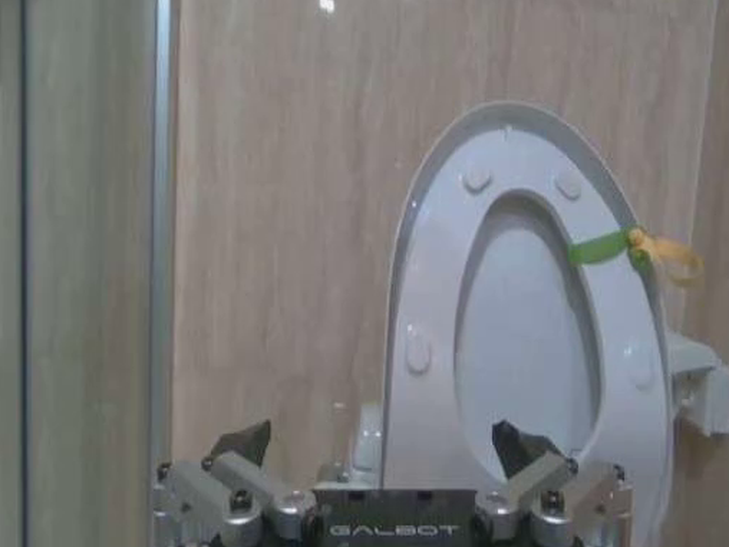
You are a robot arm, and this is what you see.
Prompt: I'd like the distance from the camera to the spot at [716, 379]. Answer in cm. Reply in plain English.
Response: The z-distance from the camera to the spot at [716, 379] is 89 cm.

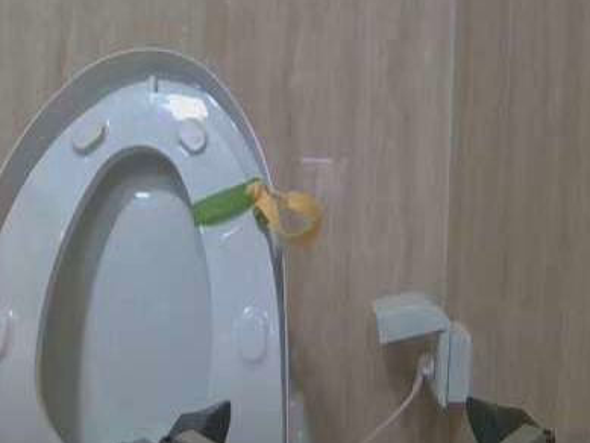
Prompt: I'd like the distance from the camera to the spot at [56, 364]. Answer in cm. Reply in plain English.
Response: The z-distance from the camera to the spot at [56, 364] is 63 cm.

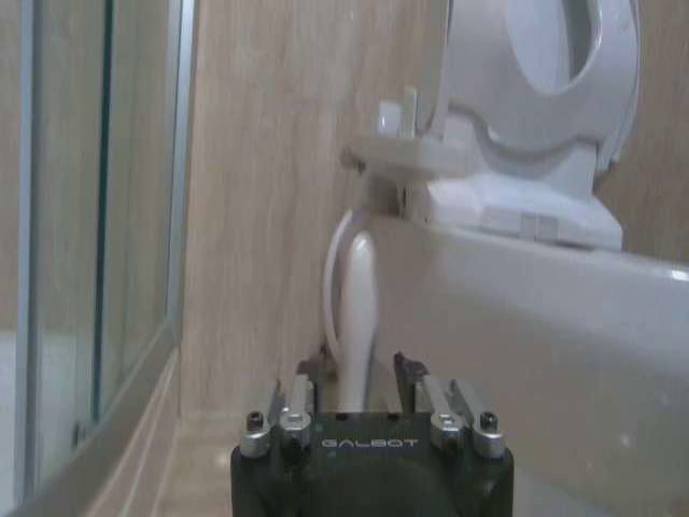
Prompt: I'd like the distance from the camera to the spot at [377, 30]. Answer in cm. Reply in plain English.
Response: The z-distance from the camera to the spot at [377, 30] is 88 cm.

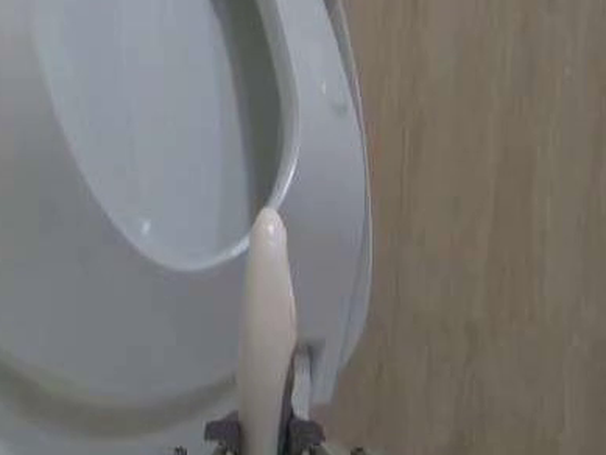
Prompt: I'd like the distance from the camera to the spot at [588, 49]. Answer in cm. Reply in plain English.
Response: The z-distance from the camera to the spot at [588, 49] is 65 cm.

